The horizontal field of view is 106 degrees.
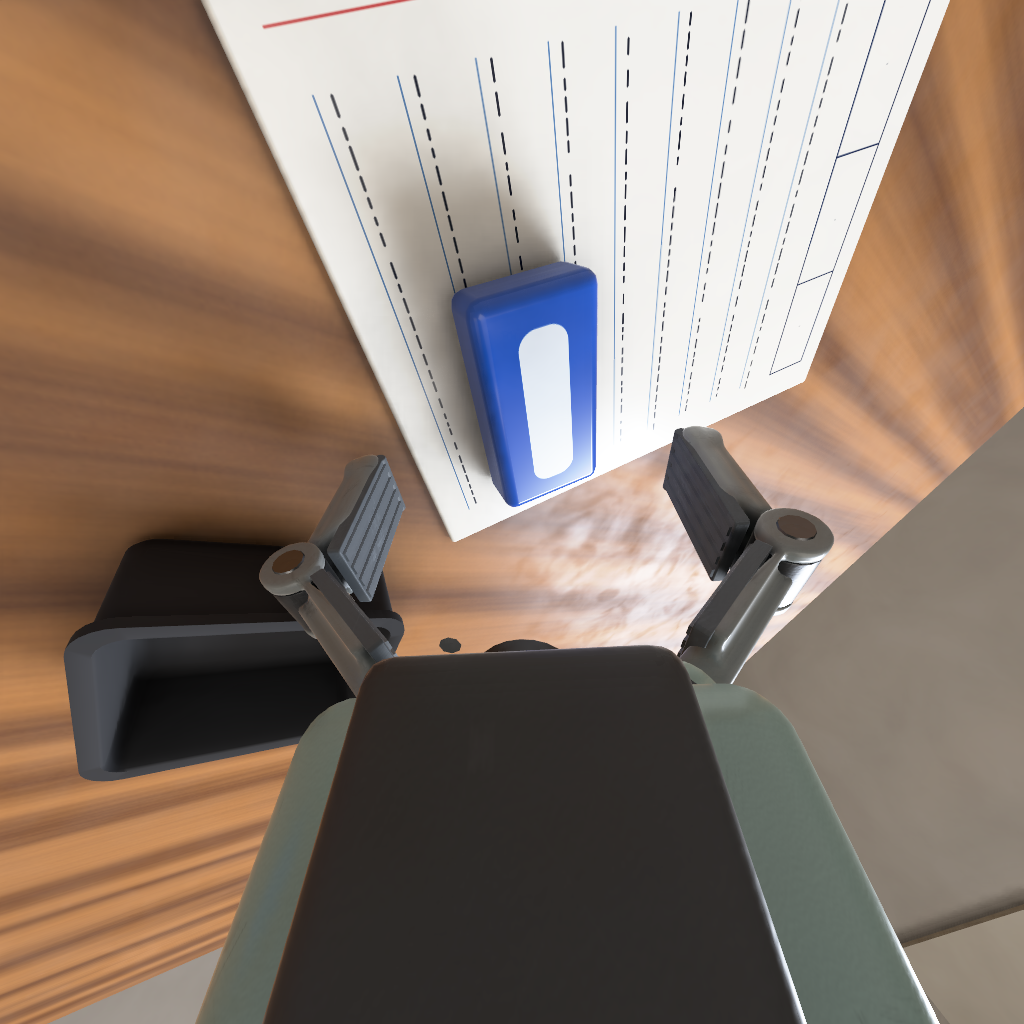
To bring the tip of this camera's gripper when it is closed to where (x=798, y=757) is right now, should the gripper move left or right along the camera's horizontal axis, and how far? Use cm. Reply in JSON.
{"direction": "right", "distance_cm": 2.9}

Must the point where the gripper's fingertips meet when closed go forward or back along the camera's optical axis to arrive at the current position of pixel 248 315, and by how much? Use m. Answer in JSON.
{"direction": "back", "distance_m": 0.024}

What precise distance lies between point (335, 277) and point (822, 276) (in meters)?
0.227

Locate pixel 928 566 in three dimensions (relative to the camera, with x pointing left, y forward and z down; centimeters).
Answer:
(-160.4, 146.2, 21.0)

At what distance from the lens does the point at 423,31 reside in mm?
90

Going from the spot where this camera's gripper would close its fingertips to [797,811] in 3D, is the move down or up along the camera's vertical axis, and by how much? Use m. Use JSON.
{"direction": "down", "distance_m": 0.048}

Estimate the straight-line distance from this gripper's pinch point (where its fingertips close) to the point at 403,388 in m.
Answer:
0.055

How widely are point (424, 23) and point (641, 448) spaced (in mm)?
174

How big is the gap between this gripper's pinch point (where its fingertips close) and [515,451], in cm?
1.5

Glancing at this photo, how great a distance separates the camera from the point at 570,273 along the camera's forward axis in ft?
0.389

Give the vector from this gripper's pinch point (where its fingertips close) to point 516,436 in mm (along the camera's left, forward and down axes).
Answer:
(4, 8, -13)

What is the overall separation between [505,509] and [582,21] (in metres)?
0.163

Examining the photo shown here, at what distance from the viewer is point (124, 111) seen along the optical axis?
83mm

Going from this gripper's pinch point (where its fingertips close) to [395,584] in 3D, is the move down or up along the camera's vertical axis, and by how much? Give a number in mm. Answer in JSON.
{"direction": "down", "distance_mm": 54}

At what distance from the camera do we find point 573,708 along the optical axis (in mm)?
32

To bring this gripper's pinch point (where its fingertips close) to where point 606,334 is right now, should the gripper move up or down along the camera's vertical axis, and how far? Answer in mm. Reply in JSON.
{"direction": "up", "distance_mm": 59}

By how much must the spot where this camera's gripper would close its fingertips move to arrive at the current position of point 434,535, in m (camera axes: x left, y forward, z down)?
(0.045, 0.059, 0.027)

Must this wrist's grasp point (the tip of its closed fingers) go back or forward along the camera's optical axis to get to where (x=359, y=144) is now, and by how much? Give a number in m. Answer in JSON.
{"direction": "back", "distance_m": 0.038}

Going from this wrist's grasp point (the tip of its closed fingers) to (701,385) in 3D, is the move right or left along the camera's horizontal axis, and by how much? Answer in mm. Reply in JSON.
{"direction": "right", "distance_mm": 95}

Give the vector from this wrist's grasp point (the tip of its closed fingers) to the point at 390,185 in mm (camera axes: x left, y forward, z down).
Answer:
(39, -31, -75)
